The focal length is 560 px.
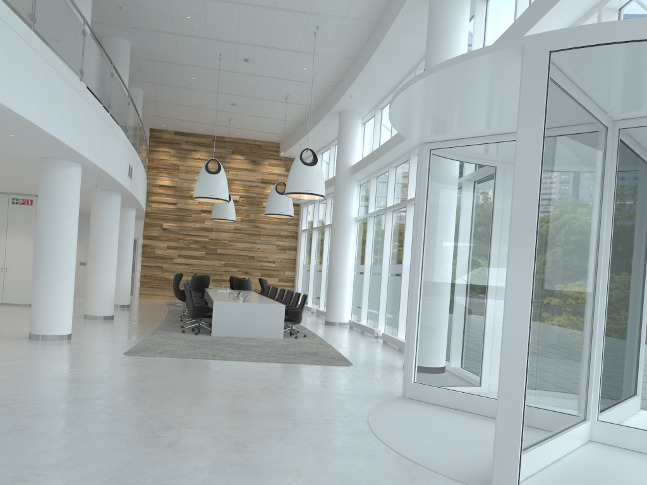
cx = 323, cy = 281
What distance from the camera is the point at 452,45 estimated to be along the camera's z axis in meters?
8.77

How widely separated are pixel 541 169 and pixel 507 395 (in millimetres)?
1560

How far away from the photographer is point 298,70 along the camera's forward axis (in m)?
14.6

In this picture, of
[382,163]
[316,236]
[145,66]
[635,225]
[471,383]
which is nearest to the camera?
[635,225]

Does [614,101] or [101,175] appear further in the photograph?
[101,175]

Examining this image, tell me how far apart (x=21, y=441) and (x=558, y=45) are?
4847mm

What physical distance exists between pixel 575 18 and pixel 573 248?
11.4 ft

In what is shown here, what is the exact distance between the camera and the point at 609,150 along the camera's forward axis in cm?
358

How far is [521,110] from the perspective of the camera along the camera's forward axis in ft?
12.7

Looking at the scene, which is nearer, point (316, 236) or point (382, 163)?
point (382, 163)

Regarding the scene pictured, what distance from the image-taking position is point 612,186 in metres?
3.57

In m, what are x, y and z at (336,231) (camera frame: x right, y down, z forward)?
(0.37, -1.43, 16.04)

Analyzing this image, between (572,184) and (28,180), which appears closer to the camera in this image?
(572,184)

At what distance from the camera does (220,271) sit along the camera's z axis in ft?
74.3

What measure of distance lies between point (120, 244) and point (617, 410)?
1573 cm

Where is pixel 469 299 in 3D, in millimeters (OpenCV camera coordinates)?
(1668, 209, 6391)

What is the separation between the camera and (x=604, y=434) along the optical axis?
3565 mm

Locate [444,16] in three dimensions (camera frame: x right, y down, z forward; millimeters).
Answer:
(1898, -4153, 8791)

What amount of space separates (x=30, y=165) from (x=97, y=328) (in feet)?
11.3

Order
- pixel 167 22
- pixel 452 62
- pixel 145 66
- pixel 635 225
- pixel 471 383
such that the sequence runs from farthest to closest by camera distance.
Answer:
pixel 145 66 > pixel 167 22 > pixel 471 383 > pixel 452 62 > pixel 635 225

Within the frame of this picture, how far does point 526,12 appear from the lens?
6292 millimetres

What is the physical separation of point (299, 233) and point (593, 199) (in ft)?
64.4

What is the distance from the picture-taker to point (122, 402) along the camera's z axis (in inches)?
225
